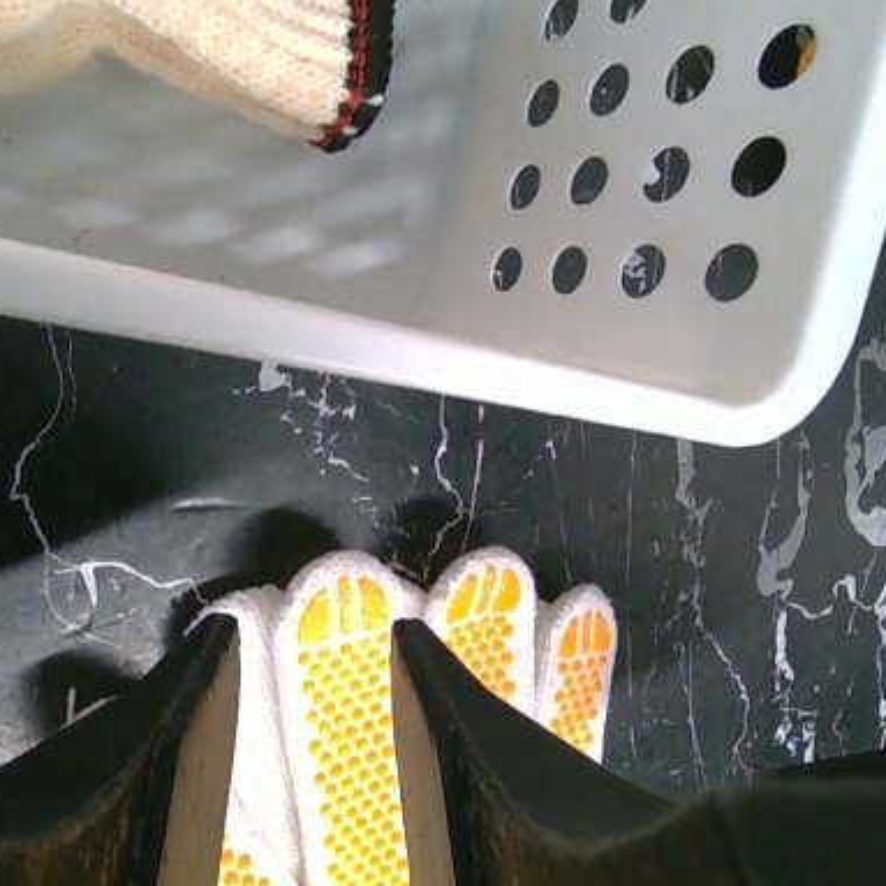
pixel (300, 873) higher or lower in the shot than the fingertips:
lower
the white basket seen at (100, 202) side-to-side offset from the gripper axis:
left 0.04 meters
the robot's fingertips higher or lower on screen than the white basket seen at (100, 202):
lower
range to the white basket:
0.15 meters
